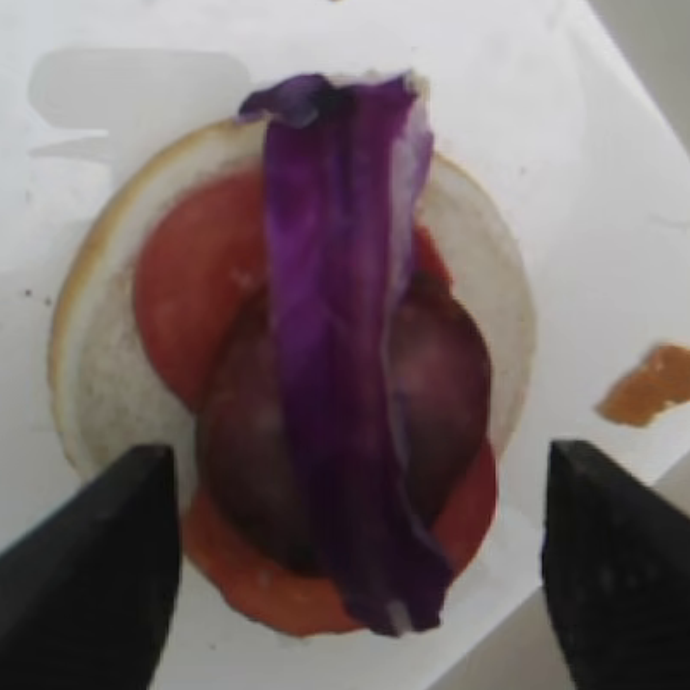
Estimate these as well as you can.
**Robot, how far forward along the tool axis is the tomato slice @ (296,606) from your fingertips?**
Roughly 0.030 m ahead of the tips.

**how far left or right do the fingers have to go to be in line with the tomato slice @ (296,606)**
0.013 m to the left to line up with the tomato slice @ (296,606).

**Up or down, going by the wrist camera, to point the end effector at the tomato slice @ (296,606)?**
It's down.

